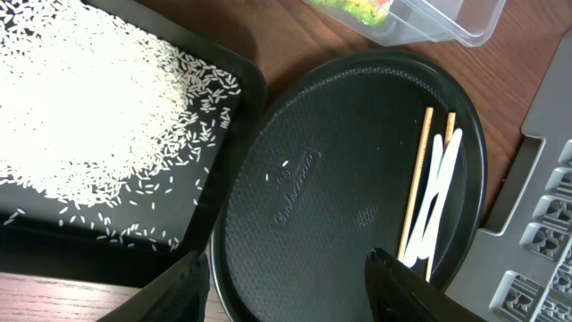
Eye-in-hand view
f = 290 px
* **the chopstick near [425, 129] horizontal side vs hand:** right
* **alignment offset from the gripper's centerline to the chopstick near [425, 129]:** right by 16 cm, down by 4 cm
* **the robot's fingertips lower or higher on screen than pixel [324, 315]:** higher
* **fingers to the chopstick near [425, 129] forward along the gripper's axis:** 25 cm
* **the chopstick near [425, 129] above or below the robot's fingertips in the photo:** above
